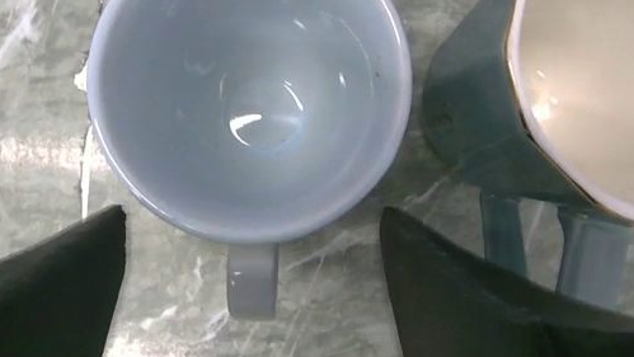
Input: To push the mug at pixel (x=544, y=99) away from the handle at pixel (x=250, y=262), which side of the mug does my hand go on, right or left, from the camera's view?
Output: left
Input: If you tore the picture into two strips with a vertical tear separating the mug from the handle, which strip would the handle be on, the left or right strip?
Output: left
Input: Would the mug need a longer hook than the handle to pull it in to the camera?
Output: yes
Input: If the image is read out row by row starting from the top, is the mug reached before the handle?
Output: yes
